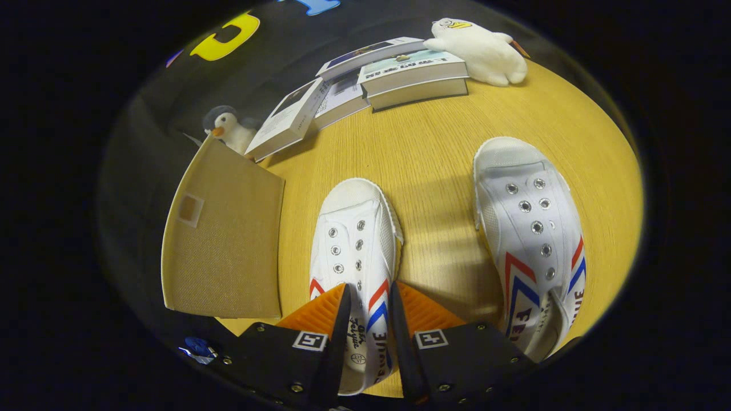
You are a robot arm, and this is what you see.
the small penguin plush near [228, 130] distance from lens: 12.7 in
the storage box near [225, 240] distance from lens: 7.0 in
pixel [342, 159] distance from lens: 10.6 in
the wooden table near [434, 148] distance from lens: 8.0 in
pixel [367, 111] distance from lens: 11.5 in
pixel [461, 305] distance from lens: 5.3 in
